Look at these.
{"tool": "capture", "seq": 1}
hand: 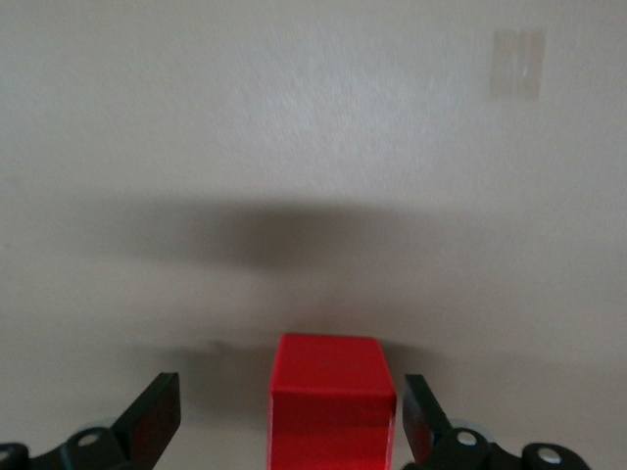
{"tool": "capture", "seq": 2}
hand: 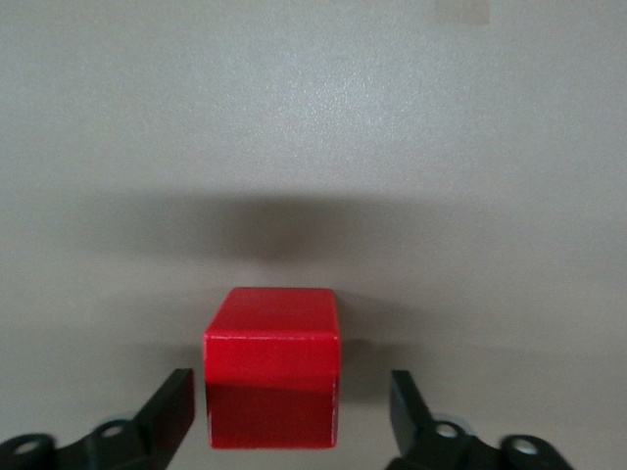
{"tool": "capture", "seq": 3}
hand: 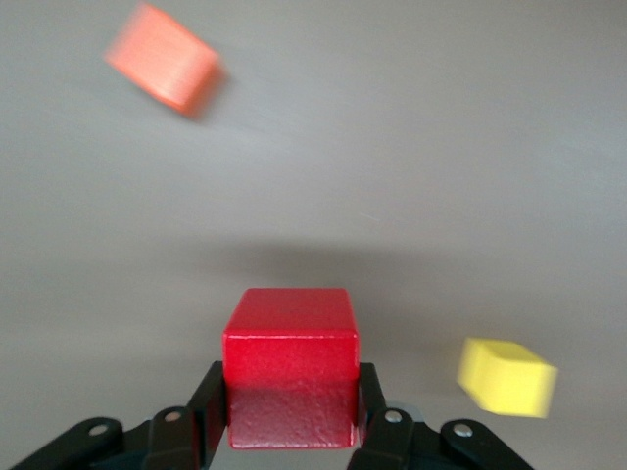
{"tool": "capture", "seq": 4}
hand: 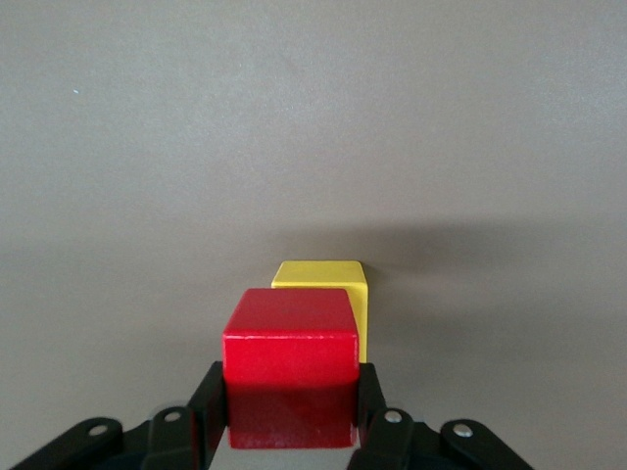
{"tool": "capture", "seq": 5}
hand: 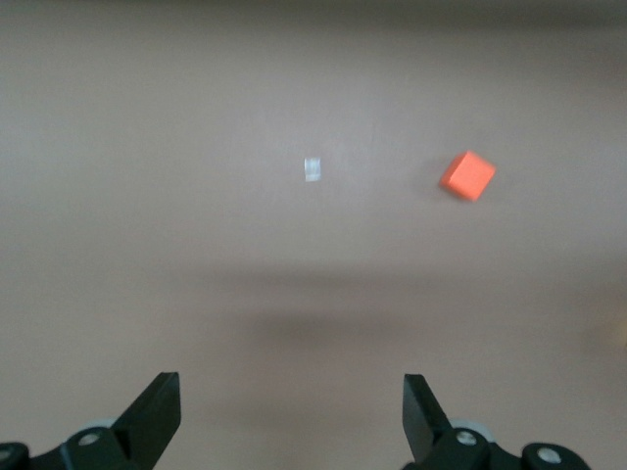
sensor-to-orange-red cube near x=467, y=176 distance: 535 mm.
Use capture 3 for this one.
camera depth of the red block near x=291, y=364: 139 mm.
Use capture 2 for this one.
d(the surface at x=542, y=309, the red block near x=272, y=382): 138 mm.
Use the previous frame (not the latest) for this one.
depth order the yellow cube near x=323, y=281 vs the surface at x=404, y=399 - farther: The surface at x=404, y=399.
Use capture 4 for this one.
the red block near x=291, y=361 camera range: 138 mm.
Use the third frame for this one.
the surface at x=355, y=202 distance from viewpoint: 341 mm.
